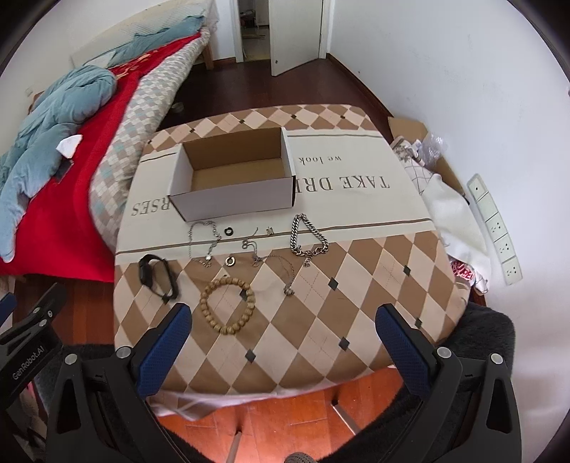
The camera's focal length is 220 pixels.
[request] Which is the far one, pixel (145, 151) or the empty white cardboard box at (233, 188)?
[reply] Pixel (145, 151), by depth.
[request] Which is the far one, the cloth-covered table at (356, 303) or pixel (372, 161)?
[reply] Pixel (372, 161), by depth.
[request] Which is the far one, pixel (391, 139) or the black wristband at (156, 276)?
[reply] Pixel (391, 139), by depth.
